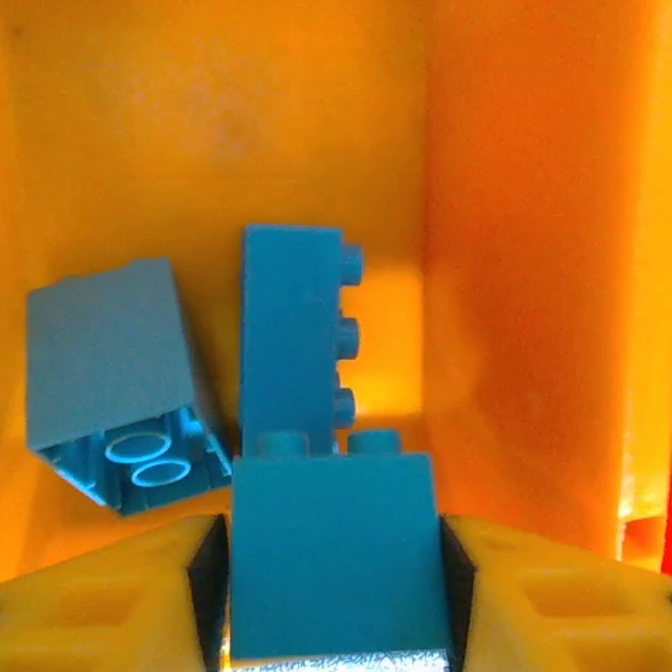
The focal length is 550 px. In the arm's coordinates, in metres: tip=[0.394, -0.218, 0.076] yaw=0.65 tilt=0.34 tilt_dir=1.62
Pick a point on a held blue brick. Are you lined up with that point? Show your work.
Held blue brick: pixel (335, 544)
Where the gripper would land: (331, 540)
Error right in the image: about -0.002 m
Error up in the image: about 0.006 m
Image right, in the arm's axes = (cos(yaw), sin(yaw)) = (cos(0.65), sin(0.65)) = (0.796, 0.605)
Image up, in the arm's axes = (-sin(yaw), cos(yaw)) = (-0.605, 0.796)
Move = error right * image right + error up * image up = -0.002 * (0.796, 0.605) + 0.006 * (-0.605, 0.796) = (-0.005, 0.004) m
Target = tip + move = (0.394, -0.218) + (-0.005, 0.004) = (0.389, -0.214) m
Distance to move = sqrt((-0.005)^2 + 0.004^2) = 0.006 m
Lined up (within 0.02 m)? 0.006 < 0.02, so yes
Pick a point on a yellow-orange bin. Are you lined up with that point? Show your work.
Yellow-orange bin: pixel (528, 212)
Where the gripper would land: (331, 540)
Error right in the image: about 0.035 m
Error up in the image: about 0.055 m
Image right, in the arm's axes = (cos(yaw), sin(yaw)) = (cos(0.65), sin(0.65)) = (0.796, 0.605)
Image up, in the arm's axes = (-sin(yaw), cos(yaw)) = (-0.605, 0.796)
Move = error right * image right + error up * image up = 0.035 * (0.796, 0.605) + 0.055 * (-0.605, 0.796) = (-0.005, 0.065) m
Target = tip + move = (0.394, -0.218) + (-0.005, 0.065) = (0.389, -0.153) m
Distance to move = sqrt((-0.005)^2 + 0.065^2) = 0.065 m
Lined up (within 0.02 m)? 0.065 >= 0.02, so no
